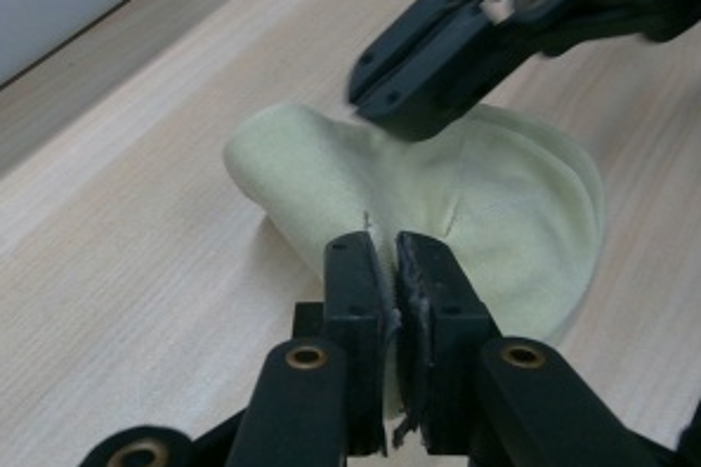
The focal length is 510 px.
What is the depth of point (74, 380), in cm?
14.1
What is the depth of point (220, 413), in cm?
13.9
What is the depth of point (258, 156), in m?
0.116
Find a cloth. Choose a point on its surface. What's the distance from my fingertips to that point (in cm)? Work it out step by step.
Where the fingertips would meet: pixel (385, 272), depth ~ 11.4 cm
Cloth: pixel (494, 187), depth ~ 13.2 cm
Forward = object depth - fingertip depth = 13.2 - 11.4 = 1.8 cm
Right of the fingertips ~ 3.0 cm
Down from the fingertips ~ -2.1 cm
Total distance = sqrt(forward**2 + right**2 + down**2) = sqrt(1.8**2 + 3.0**2 + (-2.1)**2) = 4.1 cm
